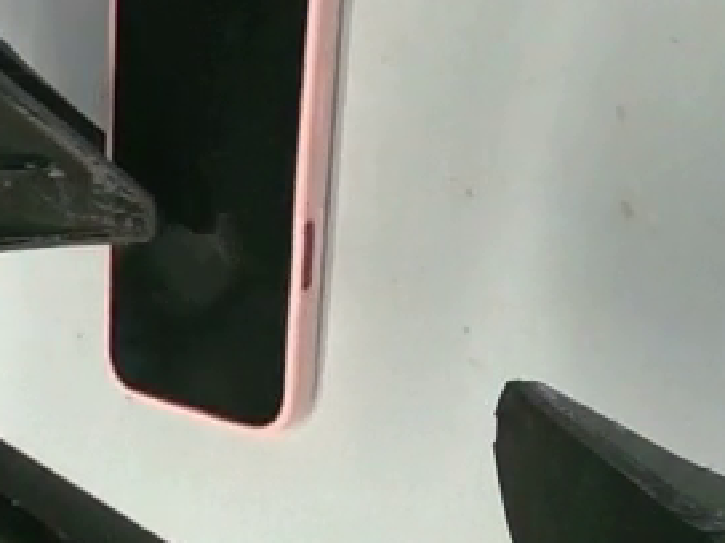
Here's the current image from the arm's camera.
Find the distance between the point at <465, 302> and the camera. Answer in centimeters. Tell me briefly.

From where the picture was taken, the point at <465, 302> is about 25.9 centimeters away.

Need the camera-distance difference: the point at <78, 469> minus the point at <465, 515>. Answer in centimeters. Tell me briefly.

The point at <78, 469> is farther from the camera than the point at <465, 515> by 11.5 centimeters.

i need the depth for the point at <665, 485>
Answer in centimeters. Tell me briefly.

The depth of the point at <665, 485> is 10.7 centimeters.

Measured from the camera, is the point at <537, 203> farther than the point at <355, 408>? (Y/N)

N

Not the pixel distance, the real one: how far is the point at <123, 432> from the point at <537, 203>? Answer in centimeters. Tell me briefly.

Measured in 3D, the distance from the point at <123, 432> to the point at <537, 203> is 18.0 centimeters.

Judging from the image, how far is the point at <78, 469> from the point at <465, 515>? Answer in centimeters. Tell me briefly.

Measured in 3D, the distance from the point at <78, 469> to the point at <465, 515> is 17.4 centimeters.

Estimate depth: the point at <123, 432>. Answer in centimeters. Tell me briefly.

The depth of the point at <123, 432> is 35.6 centimeters.

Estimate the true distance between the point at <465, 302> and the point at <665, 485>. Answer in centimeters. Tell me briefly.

The point at <465, 302> and the point at <665, 485> are 15.2 centimeters apart.

